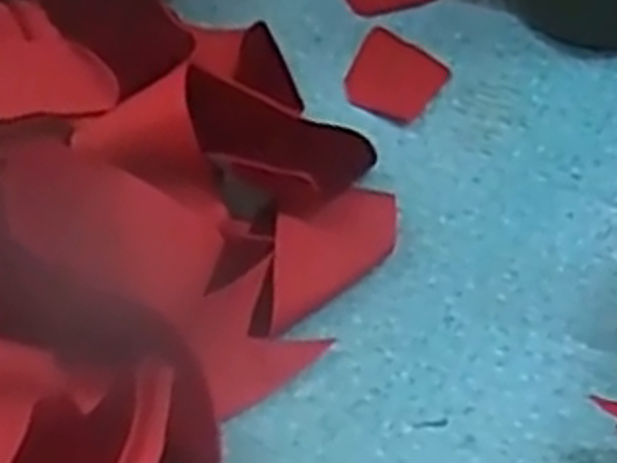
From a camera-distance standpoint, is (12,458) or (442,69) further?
(442,69)

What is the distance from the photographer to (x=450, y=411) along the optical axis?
13.77 inches

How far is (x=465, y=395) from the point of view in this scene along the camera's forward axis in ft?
1.157

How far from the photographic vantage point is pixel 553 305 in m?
0.368

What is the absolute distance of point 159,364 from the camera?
0.337 m

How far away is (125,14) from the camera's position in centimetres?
42.4

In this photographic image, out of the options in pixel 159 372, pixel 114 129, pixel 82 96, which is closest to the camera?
pixel 159 372

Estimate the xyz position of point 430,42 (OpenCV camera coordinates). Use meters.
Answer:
(0.045, -0.070, 0.439)

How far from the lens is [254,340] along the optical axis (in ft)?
1.191

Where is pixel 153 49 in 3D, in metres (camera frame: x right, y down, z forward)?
(-0.054, -0.063, 0.413)

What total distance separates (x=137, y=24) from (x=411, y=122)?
0.335ft

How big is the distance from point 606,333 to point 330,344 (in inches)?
3.39

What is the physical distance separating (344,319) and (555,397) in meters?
0.071

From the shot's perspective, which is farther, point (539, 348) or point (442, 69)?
point (442, 69)

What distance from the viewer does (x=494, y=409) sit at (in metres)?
0.349

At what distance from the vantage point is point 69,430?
1.111 feet

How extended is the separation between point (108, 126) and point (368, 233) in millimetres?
89

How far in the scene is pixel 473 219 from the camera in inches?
15.37

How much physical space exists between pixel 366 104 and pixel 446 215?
0.185 feet

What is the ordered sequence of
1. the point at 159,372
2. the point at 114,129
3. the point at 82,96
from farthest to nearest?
the point at 82,96 > the point at 114,129 > the point at 159,372

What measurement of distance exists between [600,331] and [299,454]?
0.333 feet

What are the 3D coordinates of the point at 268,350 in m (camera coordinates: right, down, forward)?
(-0.012, 0.037, 0.362)

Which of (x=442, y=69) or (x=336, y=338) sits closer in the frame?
(x=336, y=338)
